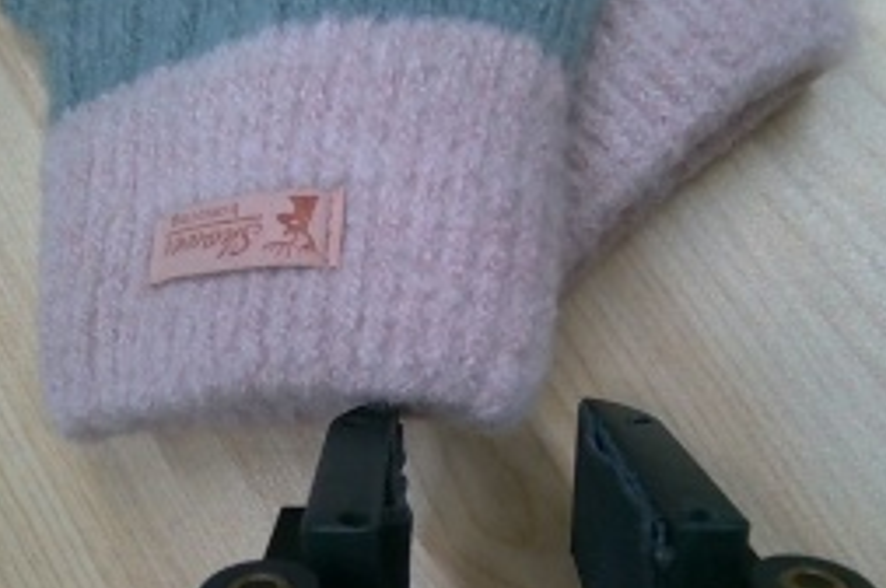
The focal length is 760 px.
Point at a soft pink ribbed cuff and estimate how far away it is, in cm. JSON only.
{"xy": [404, 113], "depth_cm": 10.6}
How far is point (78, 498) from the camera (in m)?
0.135
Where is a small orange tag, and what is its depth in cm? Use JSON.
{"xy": [292, 243], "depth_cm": 10.6}
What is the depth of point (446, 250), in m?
0.104
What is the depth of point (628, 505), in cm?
7.7
